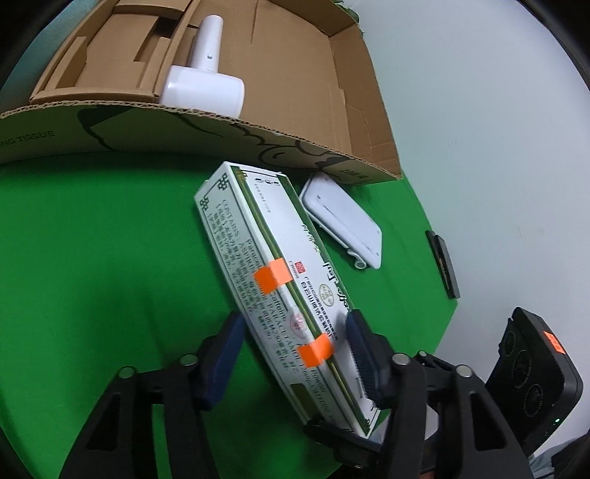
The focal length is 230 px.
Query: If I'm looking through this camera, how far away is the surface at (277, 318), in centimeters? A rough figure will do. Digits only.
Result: 12
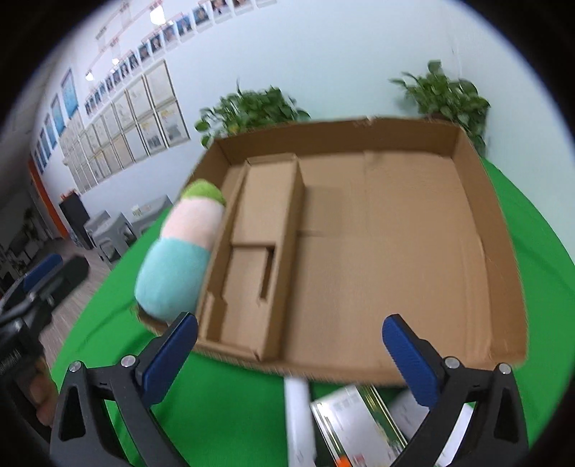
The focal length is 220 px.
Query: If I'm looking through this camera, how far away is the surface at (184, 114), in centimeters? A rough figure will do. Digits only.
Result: 124
